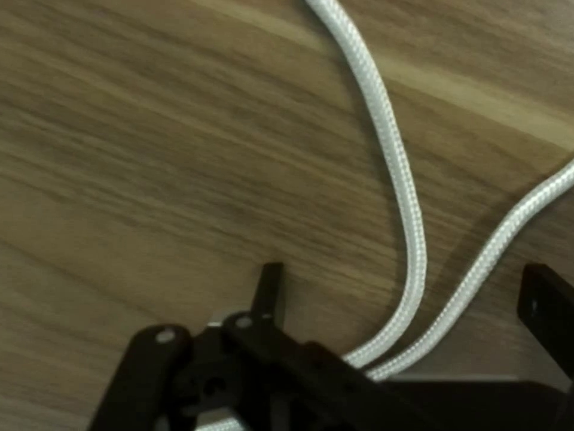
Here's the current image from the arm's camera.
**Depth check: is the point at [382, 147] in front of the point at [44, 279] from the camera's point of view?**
yes

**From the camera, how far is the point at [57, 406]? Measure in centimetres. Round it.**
19cm

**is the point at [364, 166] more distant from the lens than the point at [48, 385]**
no

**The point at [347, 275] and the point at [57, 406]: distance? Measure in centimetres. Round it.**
13cm

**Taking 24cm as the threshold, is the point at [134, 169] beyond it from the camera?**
no

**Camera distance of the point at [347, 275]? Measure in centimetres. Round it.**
16cm

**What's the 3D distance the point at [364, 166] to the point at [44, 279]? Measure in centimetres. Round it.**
12cm

